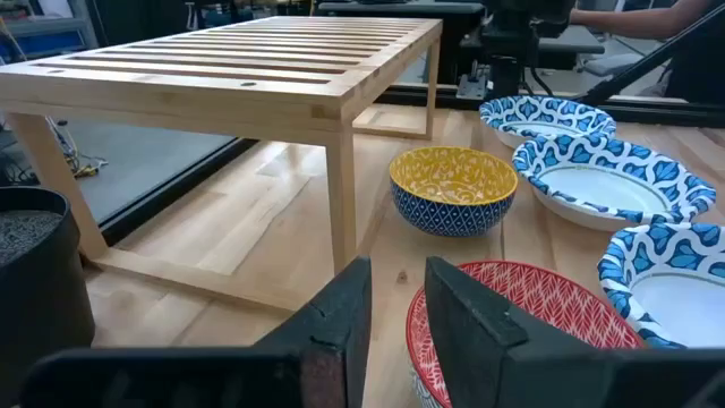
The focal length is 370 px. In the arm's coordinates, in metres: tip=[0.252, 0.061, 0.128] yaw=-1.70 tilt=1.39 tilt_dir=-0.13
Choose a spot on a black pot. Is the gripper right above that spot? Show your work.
Black pot: at (47, 316)
Spot straight below the gripper: below the image
Error right in the image ~ -0.200 m
Error up in the image ~ 0.067 m
Image right, in the arm's axes = (cos(yaw), sin(yaw)) = (cos(-1.70), sin(-1.70)) = (-0.129, -0.992)
Image up, in the arm's axes = (-sin(yaw), cos(yaw)) = (0.992, -0.129)
Move = error right * image right + error up * image up = -0.200 * (-0.129, -0.992) + 0.067 * (0.992, -0.129) = (0.092, 0.190) m
New position = tip + move = (0.252, 0.061) + (0.092, 0.190) = (0.344, 0.251) m
Length of the move = sqrt(0.092**2 + 0.190**2) = 0.211 m
Lined up (within 0.02 m)? 0.211 >= 0.02, so no
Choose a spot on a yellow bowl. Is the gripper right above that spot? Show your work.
Yellow bowl: at (454, 185)
Spot straight below the gripper: below the image
Error right in the image ~ 0.085 m
Error up in the image ~ 0.278 m
Image right, in the arm's axes = (cos(yaw), sin(yaw)) = (cos(-1.70), sin(-1.70)) = (-0.129, -0.992)
Image up, in the arm's axes = (-sin(yaw), cos(yaw)) = (0.992, -0.129)
Move = error right * image right + error up * image up = 0.085 * (-0.129, -0.992) + 0.278 * (0.992, -0.129) = (0.265, -0.120) m
New position = tip + move = (0.252, 0.061) + (0.265, -0.120) = (0.517, -0.059) m
Length of the move = sqrt(0.265**2 + (-0.120)**2) = 0.291 m
Lined up (within 0.02 m)? 0.291 >= 0.02, so no
